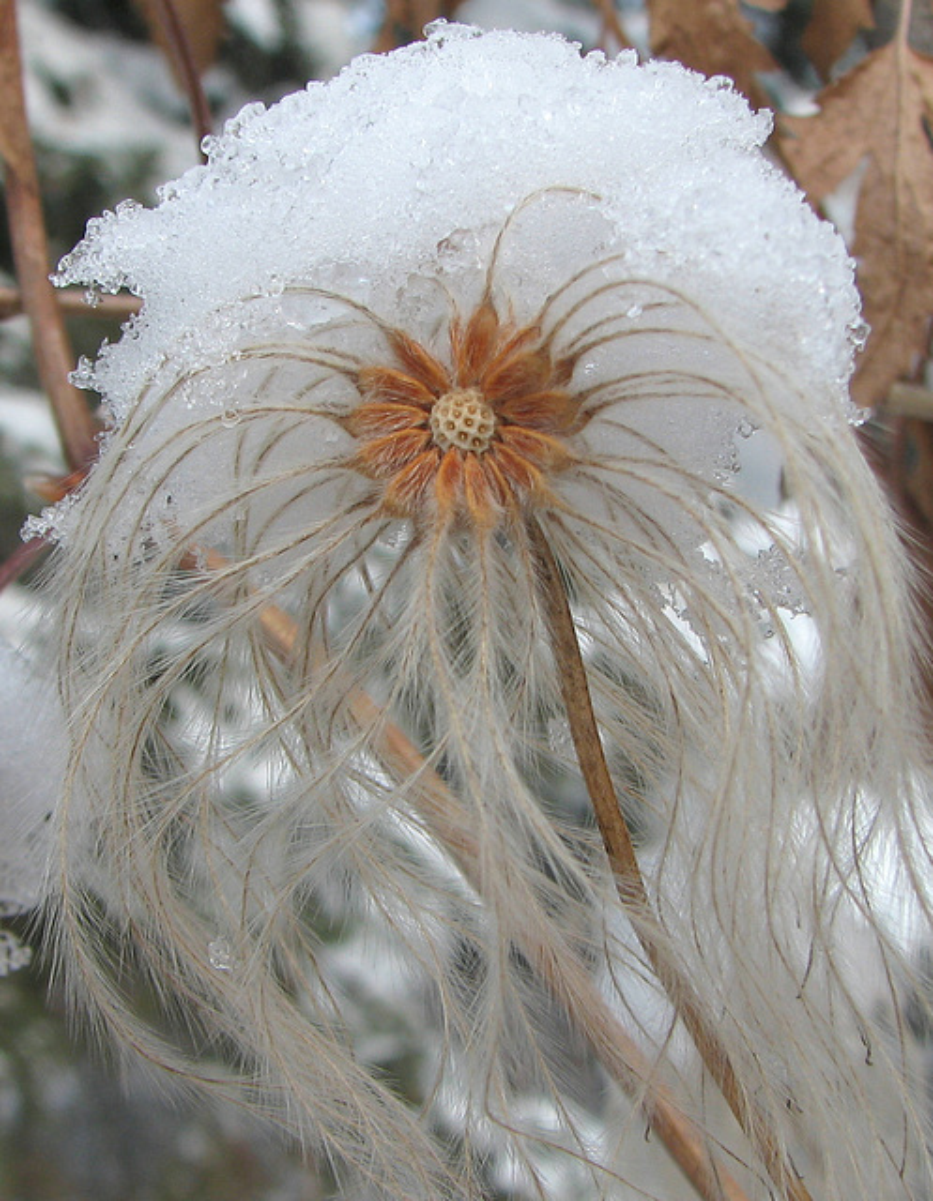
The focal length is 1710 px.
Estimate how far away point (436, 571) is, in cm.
9.9
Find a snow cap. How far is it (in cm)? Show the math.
Pixel: (458, 186)
Edge pixels: (92, 226), (796, 192)
Size in the image = sqrt((796 - 92)^2 + (226 - 192)^2) = 705 px
Actual size: about 4.0 cm
Distance = focal length * actual size / size in the image = 1710 * 4.0 / 705 = 9.7 cm
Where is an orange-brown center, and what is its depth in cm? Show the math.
Pixel: (466, 423)
Edge pixels: (350, 466), (569, 380)
Size in the image = sqrt((569 - 350)^2 + (466 - 380)^2) = 235 px
Actual size: about 1.4 cm
Distance = focal length * actual size / size in the image = 1710 * 1.4 / 235 = 10.2 cm
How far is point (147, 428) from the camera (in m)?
0.101
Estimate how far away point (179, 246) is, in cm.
10.2
